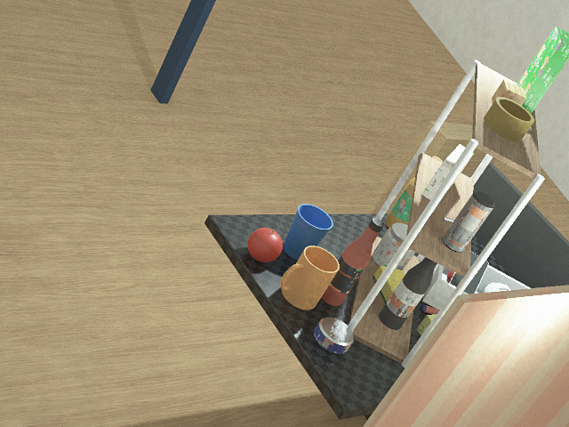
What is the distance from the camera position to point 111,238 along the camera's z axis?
11.215 ft

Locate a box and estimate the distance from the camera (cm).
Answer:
(545, 68), 222.6 cm

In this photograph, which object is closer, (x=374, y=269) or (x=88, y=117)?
(x=374, y=269)

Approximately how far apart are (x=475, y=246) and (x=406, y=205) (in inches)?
12.15

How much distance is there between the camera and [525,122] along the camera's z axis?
2.079 metres

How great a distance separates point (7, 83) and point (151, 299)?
1.170 metres

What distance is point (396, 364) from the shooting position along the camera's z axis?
89.70 inches

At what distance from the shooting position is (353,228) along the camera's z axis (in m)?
2.670

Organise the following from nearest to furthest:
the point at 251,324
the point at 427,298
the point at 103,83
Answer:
the point at 427,298
the point at 251,324
the point at 103,83

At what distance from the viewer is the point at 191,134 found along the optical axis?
4.210 meters

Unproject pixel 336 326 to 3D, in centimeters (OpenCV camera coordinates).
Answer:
(11.3, 24.7, 222.5)

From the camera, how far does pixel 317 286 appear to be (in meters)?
2.246

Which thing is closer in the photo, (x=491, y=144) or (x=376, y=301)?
(x=491, y=144)

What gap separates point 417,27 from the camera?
21.801 ft

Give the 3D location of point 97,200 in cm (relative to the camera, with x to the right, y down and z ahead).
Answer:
(-65.0, -4.5, 355.2)

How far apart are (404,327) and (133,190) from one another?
158.9 cm

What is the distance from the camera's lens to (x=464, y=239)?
2.180 m

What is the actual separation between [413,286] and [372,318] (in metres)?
0.134
